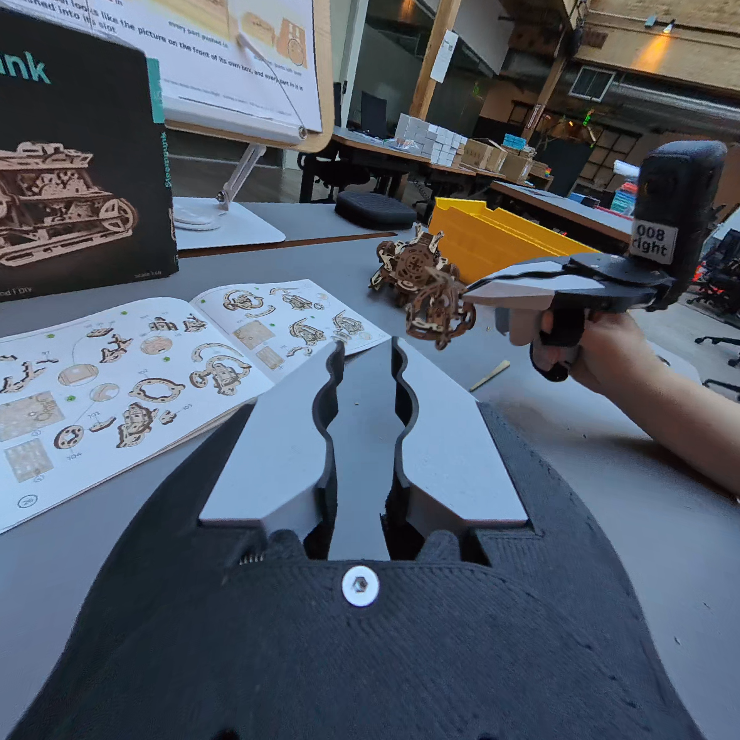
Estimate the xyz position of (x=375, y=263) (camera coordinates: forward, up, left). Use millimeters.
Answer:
(503, 172, -9)

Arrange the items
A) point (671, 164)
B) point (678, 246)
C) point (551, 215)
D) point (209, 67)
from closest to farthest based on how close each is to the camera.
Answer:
point (671, 164), point (678, 246), point (209, 67), point (551, 215)

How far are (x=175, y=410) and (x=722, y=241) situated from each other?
738.4 centimetres

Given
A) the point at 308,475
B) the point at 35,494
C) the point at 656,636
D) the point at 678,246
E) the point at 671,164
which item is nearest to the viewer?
the point at 308,475

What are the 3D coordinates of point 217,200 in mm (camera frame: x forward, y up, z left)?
(466, 254, 228)

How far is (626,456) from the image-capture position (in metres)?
0.302

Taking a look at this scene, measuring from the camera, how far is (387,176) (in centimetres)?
290.4

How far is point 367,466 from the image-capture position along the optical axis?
213 millimetres

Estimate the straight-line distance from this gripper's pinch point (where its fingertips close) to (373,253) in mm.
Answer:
428

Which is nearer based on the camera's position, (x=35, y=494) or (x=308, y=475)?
(x=308, y=475)

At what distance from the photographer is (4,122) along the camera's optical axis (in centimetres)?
18.5

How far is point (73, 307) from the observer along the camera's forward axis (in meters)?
0.249

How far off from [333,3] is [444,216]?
17.662 ft

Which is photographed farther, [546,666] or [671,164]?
[671,164]

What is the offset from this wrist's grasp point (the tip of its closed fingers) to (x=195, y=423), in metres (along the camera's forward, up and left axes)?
(0.042, -0.048, 0.109)

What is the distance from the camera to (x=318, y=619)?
4.7cm

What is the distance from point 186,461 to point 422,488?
0.189 feet

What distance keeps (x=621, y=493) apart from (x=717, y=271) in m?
6.816

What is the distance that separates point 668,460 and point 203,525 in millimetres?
427

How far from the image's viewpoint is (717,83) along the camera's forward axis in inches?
190.70

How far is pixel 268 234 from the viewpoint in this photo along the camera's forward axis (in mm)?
460

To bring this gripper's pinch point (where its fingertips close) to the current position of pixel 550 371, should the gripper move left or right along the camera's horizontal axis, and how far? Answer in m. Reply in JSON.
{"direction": "right", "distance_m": 0.179}

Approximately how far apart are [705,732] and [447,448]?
0.226 m

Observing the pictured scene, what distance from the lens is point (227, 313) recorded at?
0.284 metres

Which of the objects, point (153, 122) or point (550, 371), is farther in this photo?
point (550, 371)

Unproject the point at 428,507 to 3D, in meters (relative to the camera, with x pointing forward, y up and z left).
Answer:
(0.067, -0.030, -0.013)

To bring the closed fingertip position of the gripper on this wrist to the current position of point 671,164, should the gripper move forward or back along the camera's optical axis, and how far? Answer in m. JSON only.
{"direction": "forward", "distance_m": 0.059}
